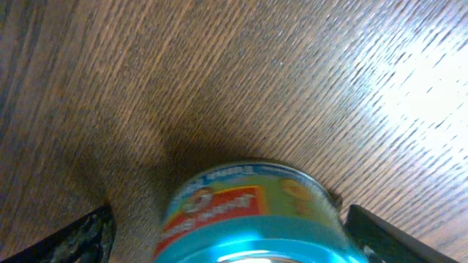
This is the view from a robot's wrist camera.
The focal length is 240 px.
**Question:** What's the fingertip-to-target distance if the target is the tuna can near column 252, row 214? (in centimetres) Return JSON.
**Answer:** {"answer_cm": 3.0}

